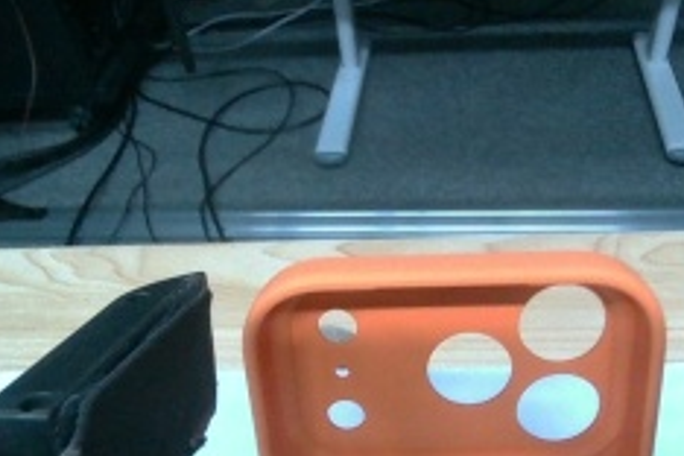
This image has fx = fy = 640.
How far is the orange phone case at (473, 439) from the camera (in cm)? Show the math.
Physical size ≈ 7.6 cm
Edges: (261, 439), (653, 439)
Size in the image = 653 - 261 = 392 px
Depth = focal length · physical size / size in the image = 640 · 7.6 / 392 = 12.4 cm
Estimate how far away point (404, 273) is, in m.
0.114
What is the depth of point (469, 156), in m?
1.389
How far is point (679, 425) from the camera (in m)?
0.244
